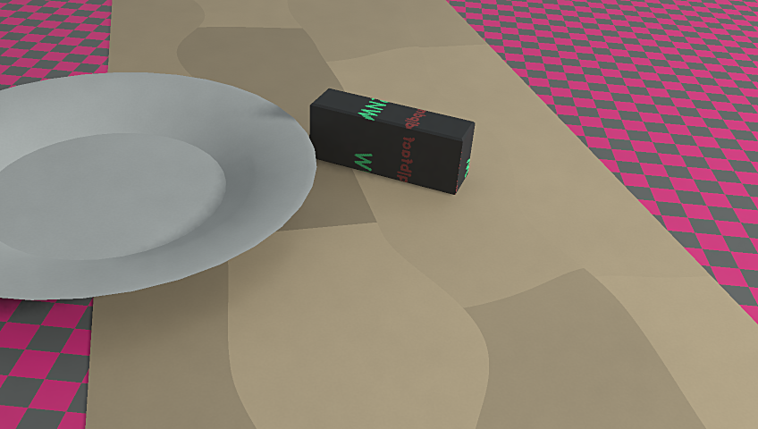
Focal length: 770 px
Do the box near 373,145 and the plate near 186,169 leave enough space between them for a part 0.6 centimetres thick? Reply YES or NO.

NO

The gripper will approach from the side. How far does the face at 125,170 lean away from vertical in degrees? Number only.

90

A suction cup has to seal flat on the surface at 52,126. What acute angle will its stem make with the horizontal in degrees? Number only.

62

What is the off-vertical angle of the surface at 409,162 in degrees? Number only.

0

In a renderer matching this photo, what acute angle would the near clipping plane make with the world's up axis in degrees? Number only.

34

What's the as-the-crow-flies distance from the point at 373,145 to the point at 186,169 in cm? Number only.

7.3

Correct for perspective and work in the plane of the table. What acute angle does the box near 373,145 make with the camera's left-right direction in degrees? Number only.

22

